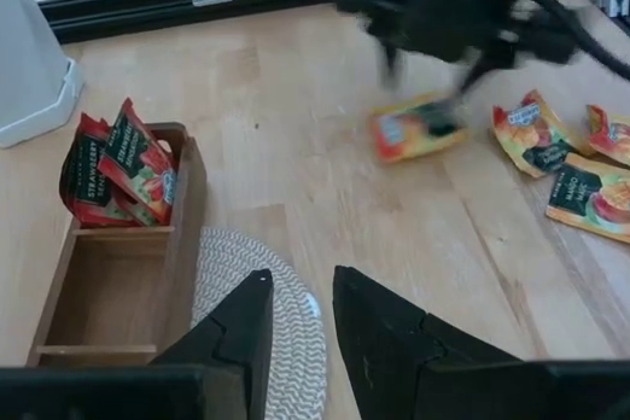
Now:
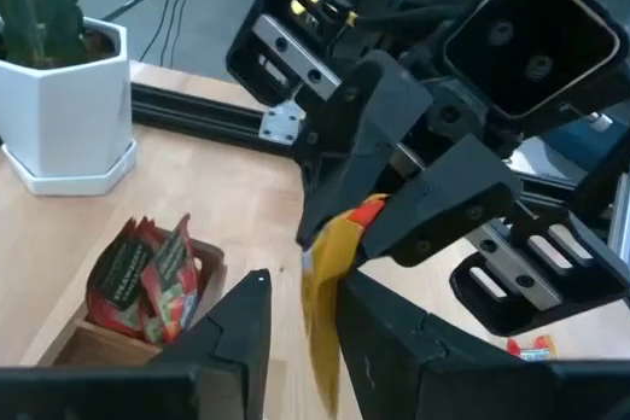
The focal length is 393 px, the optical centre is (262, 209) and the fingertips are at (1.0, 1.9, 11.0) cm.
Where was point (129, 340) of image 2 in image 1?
[126, 230]
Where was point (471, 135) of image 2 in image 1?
out of view
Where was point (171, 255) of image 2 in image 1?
[126, 142]
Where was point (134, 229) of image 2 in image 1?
[84, 132]
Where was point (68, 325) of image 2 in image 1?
[68, 237]
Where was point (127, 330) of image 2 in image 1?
[119, 222]
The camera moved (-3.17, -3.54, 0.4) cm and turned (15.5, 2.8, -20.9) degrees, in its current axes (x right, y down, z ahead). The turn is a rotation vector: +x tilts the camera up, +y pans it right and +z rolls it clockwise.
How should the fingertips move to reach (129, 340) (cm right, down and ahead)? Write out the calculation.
In image 1: (126, 230)
Lens distortion: small
With the camera's turn undone = (126, 230) rotated by (-15.5, -2.8, 20.9) degrees = (81, 282)
Disparity in y = 282 - 340 = -58 px
Pixels from centre = 282 - 209 = 73 px
Depth = (focal length · move down - pixels from centre · move ahead) / disparity = (393 · (-3.54) - 73 · 0.4) / (-58) = (-1391.22 - 29.2) / (-58) = -1420.42 / (-58) = 24.5 cm
Right of the camera ≈ -8.4 cm
Down from the camera ≈ 8.3 cm
Offset = (right, down, depth) - fingertips = (-8.4, 8.3, 24.5) - (1.0, 1.9, 11.0) = (-9.4, 6.4, 13.5) cm
Would the fingertips close on that exact spot? no
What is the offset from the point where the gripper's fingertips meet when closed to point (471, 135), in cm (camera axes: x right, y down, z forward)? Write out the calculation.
In image 1: out of view, so can't triangulate
Depth by eye ≈ 13.9 cm
Right of the camera = (x - centre x) · depth / focal length = (471 - 262) · 13.9 / 393 = 7.4 cm
Down from the camera = (y - centre y) · depth / focal length = (135 - 209) · 13.9 / 393 = -2.6 cm
Offset = (right, down, depth) - fingertips = (7.4, -2.6, 13.9) - (1.0, 1.9, 11.0) = (6.4, -4.5, 2.9) cm
Would the fingertips close on that exact spot? no
